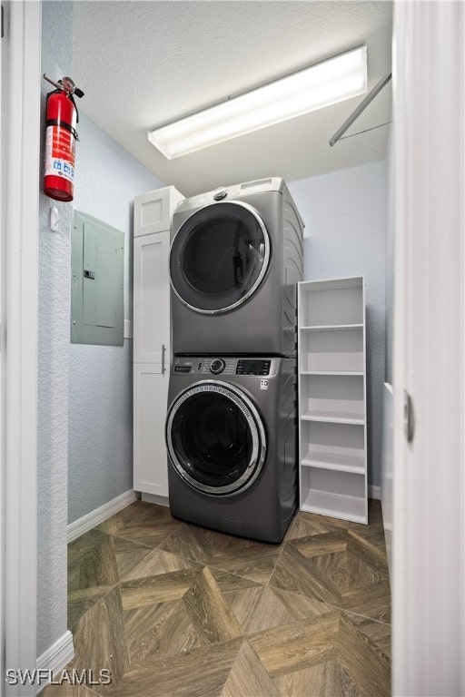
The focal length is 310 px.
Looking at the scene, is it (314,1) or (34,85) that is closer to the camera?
(34,85)

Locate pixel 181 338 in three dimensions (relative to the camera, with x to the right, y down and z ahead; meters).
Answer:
(-0.30, -0.06, 1.81)

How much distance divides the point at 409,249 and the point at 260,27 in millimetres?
1641

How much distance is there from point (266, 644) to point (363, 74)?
2453 mm

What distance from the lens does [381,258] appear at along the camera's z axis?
2254 millimetres

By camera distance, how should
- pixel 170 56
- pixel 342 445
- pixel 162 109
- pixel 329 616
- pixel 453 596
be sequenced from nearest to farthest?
pixel 453 596 → pixel 329 616 → pixel 170 56 → pixel 162 109 → pixel 342 445

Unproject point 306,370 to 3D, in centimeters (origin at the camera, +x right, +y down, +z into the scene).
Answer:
(51, 15, 214)

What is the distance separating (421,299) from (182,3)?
1.72 m

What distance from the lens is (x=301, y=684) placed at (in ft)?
3.03

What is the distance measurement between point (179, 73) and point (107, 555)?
2.48 metres

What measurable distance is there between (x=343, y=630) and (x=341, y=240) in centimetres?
228

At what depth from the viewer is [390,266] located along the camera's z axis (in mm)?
1720

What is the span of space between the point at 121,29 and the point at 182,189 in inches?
49.8

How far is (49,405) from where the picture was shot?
944 mm

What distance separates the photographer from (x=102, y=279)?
1.94 m

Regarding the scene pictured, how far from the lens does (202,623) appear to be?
1136mm

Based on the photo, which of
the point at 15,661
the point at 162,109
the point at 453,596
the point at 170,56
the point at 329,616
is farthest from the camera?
the point at 162,109

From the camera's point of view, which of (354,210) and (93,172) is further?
(354,210)

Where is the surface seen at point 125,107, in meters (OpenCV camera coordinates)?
(-0.62, -1.40, 1.79)

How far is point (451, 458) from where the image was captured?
374mm

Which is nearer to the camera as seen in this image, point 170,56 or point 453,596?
point 453,596

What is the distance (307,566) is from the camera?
1.44 metres

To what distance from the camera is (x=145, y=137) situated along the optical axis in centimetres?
204
